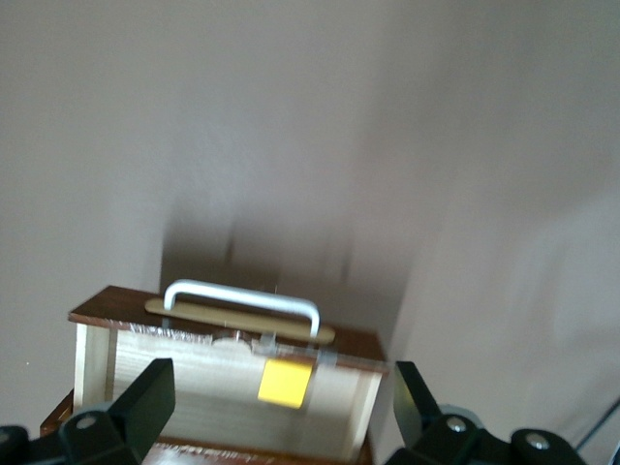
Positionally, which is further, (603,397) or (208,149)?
(603,397)

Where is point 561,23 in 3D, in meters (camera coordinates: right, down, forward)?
(0.306, -0.259, 0.457)

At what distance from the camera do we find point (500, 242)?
0.537m

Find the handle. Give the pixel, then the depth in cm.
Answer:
(243, 295), 39.9 cm

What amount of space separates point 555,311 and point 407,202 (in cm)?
29.3

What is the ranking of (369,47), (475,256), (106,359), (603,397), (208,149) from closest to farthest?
1. (106,359)
2. (369,47)
3. (208,149)
4. (475,256)
5. (603,397)

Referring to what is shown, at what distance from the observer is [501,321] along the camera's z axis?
57.2cm

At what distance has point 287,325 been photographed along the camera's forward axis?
416 millimetres

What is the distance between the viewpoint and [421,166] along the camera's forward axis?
50.6 cm

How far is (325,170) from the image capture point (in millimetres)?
508

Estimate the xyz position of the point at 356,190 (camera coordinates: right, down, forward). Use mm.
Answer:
(61, -60, 516)

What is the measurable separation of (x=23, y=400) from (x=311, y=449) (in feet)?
1.612

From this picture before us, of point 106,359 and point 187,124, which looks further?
point 187,124

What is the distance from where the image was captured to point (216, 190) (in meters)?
0.516

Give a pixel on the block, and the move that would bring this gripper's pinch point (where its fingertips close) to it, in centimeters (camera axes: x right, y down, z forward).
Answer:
[285,383], offset (-1.9, 10.4, 24.7)

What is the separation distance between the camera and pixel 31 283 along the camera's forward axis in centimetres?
55.5

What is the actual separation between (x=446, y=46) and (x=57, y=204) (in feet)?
1.842

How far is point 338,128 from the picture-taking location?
493 millimetres

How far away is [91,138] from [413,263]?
47.6 centimetres
